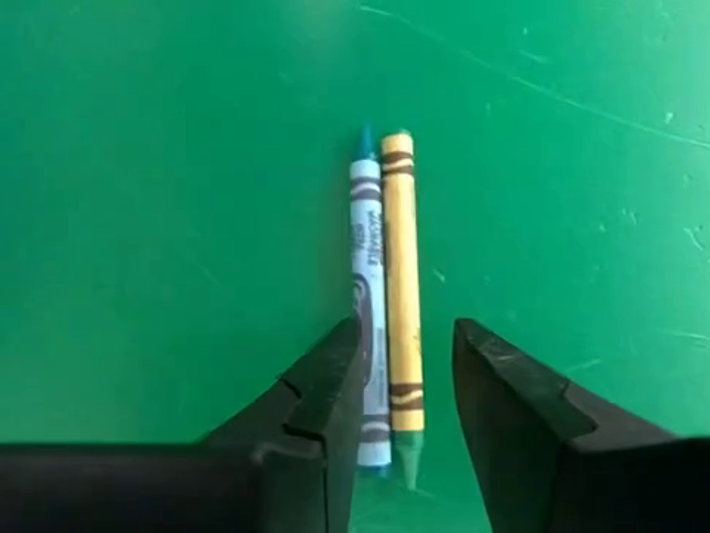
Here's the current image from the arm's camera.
From where this photo was taken, how far away is the spot at pixel [690, 301]?
5.1 inches
How far away from the viewer does the spot at pixel [605, 341] sit?
5.0 inches
Give the depth of the spot at pixel [77, 62] relative to the camera.
5.5 inches
So how far away from us is the spot at pixel [123, 179] in this picture?
5.3 inches
Can you measure the spot at pixel [690, 301] to the spot at pixel [206, 295]?
5.2 inches
Depth of the spot at pixel [206, 295] from the viewer?
5.0 inches
Please tell me the depth of the spot at pixel [138, 58] as seen from the camera.
5.5 inches
